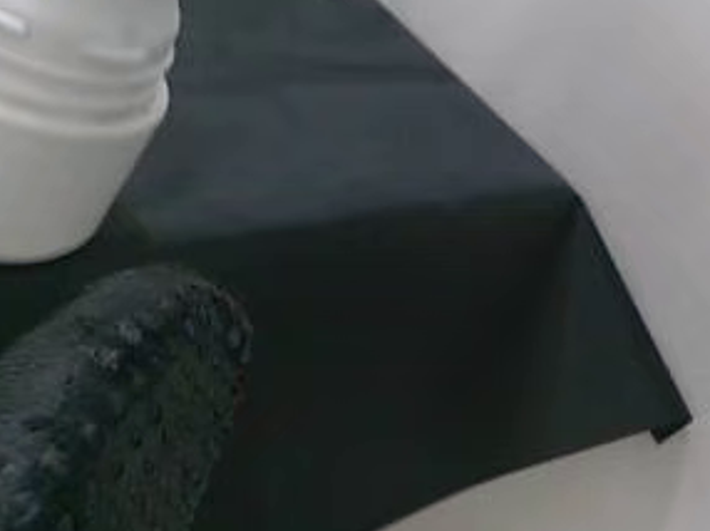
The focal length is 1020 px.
- depth to the spot at [676, 467]: 0.445 meters
- the spot at [38, 398] depth value: 0.074 meters
- depth at the spot at [502, 3]: 0.496 meters
- farther from camera (the spot at [683, 460] vs the spot at [152, 338]): The spot at [683, 460]
